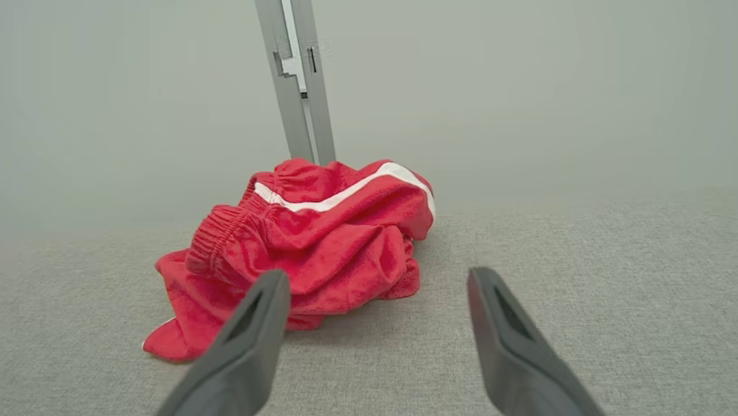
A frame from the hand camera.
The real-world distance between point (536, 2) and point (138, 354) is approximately 65 centimetres.
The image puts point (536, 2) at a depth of 64 centimetres.
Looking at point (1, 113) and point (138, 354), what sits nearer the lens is point (138, 354).
